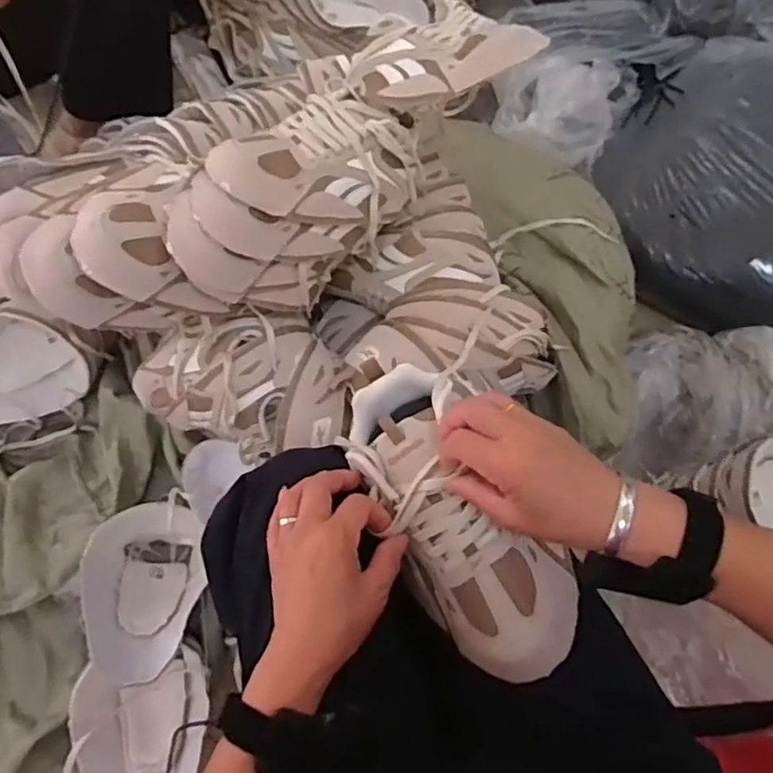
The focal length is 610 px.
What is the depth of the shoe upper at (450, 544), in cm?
47.4
